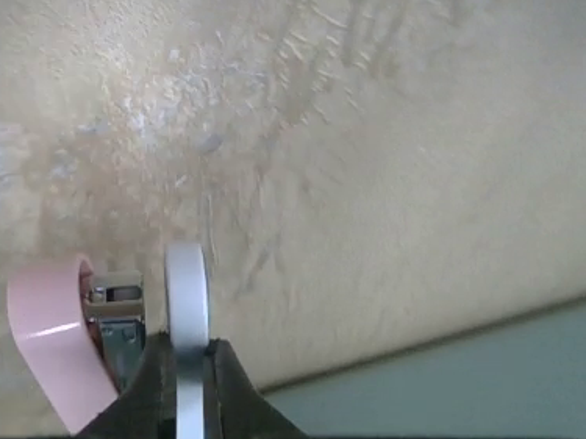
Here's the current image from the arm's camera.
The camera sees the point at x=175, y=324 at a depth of 12.9 cm.
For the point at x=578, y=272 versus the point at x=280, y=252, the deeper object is the point at x=578, y=272.
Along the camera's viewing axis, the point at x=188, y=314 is 13.0 cm out.
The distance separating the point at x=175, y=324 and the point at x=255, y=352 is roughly 12.2 cm.
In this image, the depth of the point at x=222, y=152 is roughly 19.2 cm.
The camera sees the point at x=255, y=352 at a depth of 24.8 cm.
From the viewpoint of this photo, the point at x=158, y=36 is 16.5 cm away.
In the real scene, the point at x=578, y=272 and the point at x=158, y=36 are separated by 20.4 cm, point to point.
